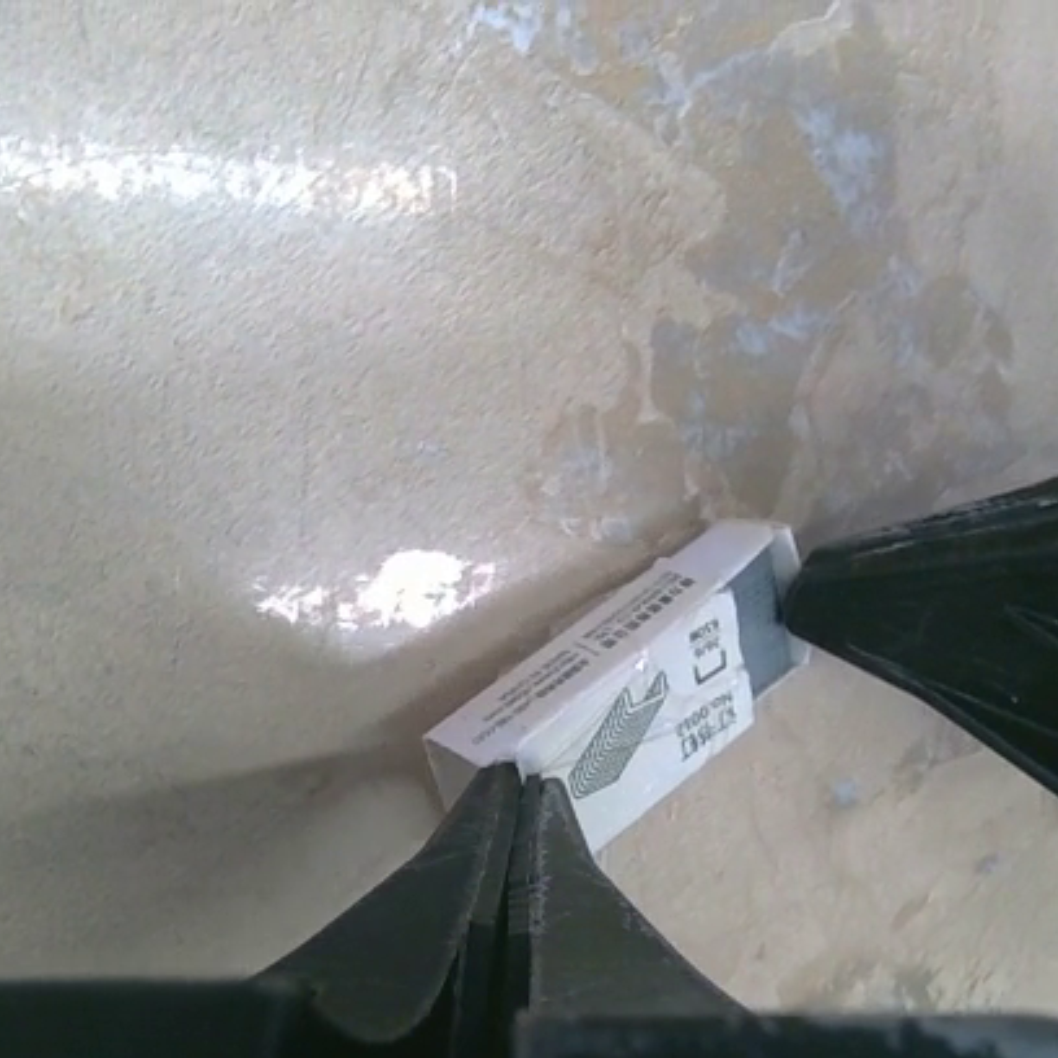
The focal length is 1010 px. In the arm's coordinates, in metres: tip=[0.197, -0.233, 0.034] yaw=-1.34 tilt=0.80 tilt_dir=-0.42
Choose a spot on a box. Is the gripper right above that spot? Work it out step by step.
Box: pixel (654, 680)
Spot straight below the gripper: (447, 748)
Error right in the image ≈ 0.027 m
Error up in the image ≈ 0.012 m
Image right, in the arm's axes = (cos(yaw), sin(yaw)) = (cos(-1.34), sin(-1.34)) = (0.229, -0.973)
Image up, in the arm's axes = (-sin(yaw), cos(yaw)) = (0.973, 0.229)
Move = error right × image right + error up × image up = 0.027 × (0.229, -0.973) + 0.012 × (0.973, 0.229) = (0.018, -0.024) m
Target = tip + move = (0.197, -0.233) + (0.018, -0.024) = (0.215, -0.257) m
Length of the move = √(0.018² + (-0.024)²) = 0.030 m
Lined up (within 0.02 m)? 0.030 ≥ 0.02, so no
